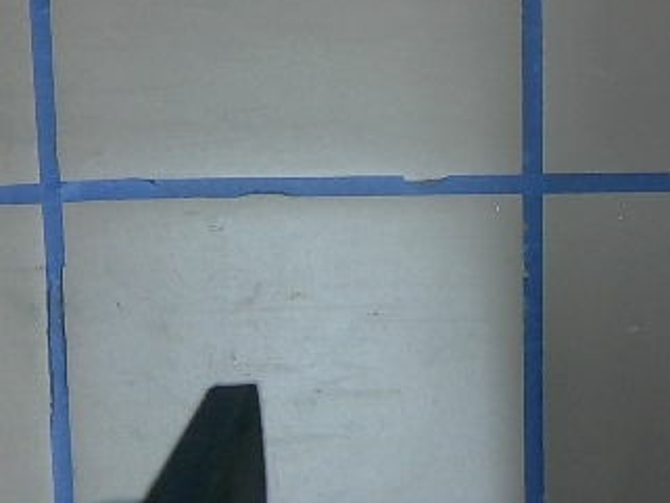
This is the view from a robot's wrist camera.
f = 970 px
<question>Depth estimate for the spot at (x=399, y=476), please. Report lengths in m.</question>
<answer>0.502 meters.</answer>
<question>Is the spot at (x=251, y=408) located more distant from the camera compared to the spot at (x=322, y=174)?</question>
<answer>Nope.</answer>
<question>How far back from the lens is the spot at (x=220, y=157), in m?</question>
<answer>0.499 meters.</answer>
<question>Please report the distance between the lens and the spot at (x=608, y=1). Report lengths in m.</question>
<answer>0.461 meters.</answer>
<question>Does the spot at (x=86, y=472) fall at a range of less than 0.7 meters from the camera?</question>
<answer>Yep.</answer>
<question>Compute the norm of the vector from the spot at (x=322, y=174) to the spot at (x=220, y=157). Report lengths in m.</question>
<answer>0.052 meters.</answer>
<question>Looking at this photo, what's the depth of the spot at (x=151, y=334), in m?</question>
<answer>0.514 meters.</answer>
